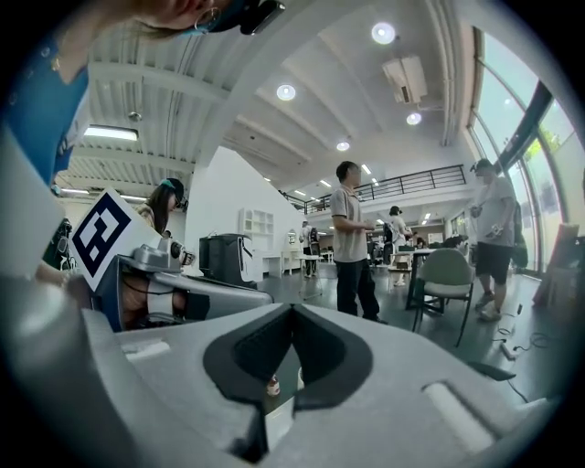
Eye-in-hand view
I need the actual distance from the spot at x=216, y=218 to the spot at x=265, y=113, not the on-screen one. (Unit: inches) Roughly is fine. 184 in
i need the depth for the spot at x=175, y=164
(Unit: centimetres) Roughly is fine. 211 cm
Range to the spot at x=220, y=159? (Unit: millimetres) 3047 mm
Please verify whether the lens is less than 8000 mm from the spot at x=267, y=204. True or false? true
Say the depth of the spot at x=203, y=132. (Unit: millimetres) 1612 mm
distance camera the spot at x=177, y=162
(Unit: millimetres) 2126 mm
